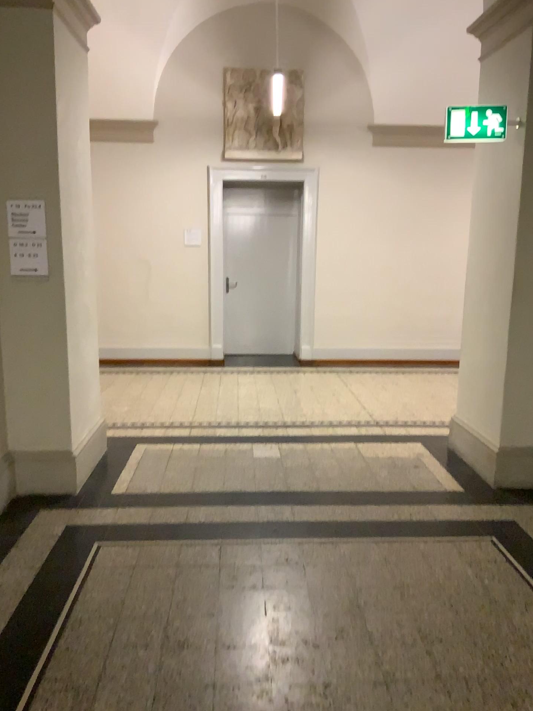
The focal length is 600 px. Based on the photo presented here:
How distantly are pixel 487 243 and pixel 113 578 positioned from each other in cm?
309

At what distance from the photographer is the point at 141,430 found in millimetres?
4781

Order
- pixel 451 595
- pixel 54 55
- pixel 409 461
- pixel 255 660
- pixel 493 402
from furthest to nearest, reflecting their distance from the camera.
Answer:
pixel 409 461 > pixel 493 402 > pixel 54 55 > pixel 451 595 > pixel 255 660

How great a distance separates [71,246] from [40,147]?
562mm

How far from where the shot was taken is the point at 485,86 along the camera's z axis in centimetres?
381

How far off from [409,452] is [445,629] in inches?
79.1

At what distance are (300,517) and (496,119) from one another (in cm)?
263

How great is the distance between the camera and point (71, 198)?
345cm

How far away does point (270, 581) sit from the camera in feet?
8.83

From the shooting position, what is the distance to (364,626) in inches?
94.1

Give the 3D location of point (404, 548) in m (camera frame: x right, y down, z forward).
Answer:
(0.69, 0.97, 3.00)

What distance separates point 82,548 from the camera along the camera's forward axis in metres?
2.97

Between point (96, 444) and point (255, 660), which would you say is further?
point (96, 444)

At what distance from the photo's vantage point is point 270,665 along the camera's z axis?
2.17 metres

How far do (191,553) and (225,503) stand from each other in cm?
57

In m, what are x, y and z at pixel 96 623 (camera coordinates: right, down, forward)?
(-0.68, 1.07, 2.39)

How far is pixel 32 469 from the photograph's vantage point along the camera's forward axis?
363 centimetres

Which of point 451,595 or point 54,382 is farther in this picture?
point 54,382

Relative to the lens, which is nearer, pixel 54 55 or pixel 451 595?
pixel 451 595

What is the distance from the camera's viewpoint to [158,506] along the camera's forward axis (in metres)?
3.43

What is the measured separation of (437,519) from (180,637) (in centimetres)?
162

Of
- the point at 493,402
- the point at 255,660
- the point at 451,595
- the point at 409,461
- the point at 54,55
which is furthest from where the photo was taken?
the point at 409,461

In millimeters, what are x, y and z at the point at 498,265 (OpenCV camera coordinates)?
(1543, -597, 3944)
